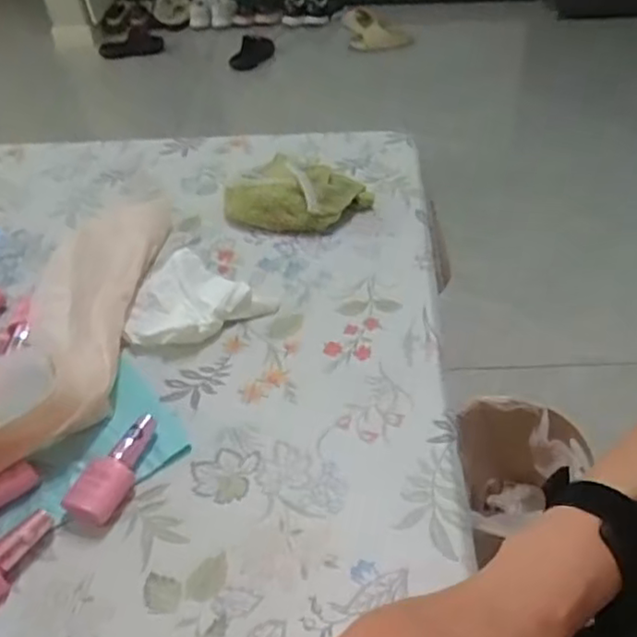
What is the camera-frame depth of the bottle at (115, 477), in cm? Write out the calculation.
Edge pixels: (153, 416), (77, 519)
Real size across the view ≈ 8.0 cm
Apparent size = √((153 − 77)² + (519 − 416)²) = 128 px
Focal length ≈ 650 px
Distance = focal length × real size / apparent size = 650 × 8.0 / 128 = 40.6 cm
